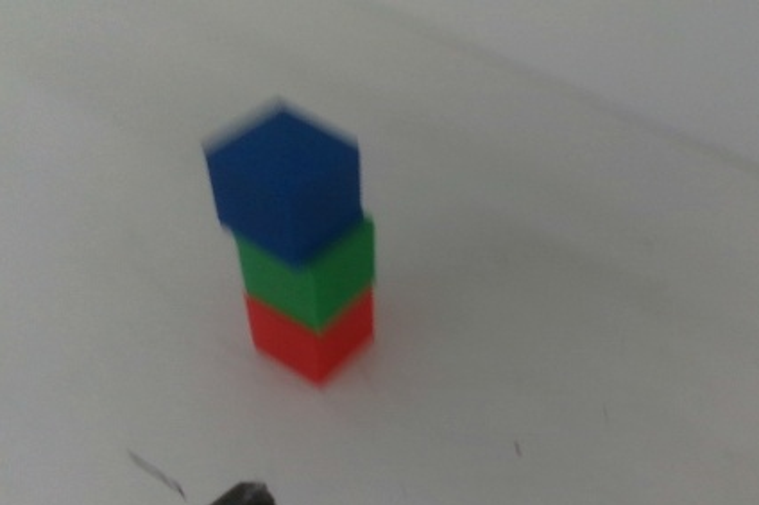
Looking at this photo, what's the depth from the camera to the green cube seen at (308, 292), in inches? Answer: Roughly 16.1 inches.
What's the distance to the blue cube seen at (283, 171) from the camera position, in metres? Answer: Roughly 0.368 metres.
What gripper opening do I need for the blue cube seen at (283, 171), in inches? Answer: I'd say 3.0 inches.
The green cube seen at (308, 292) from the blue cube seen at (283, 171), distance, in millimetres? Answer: Around 67 millimetres.
